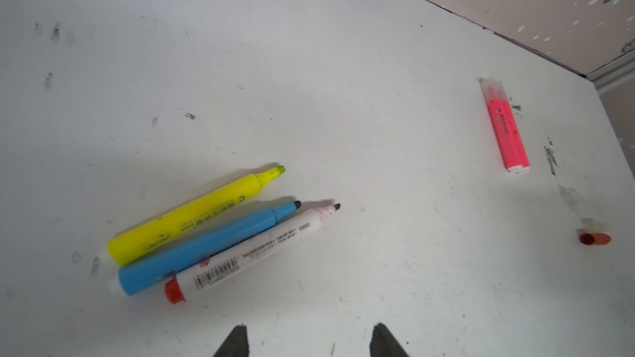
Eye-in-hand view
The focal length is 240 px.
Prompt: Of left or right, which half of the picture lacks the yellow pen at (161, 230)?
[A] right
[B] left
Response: [A]

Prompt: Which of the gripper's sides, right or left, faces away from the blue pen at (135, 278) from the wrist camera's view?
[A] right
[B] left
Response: [A]

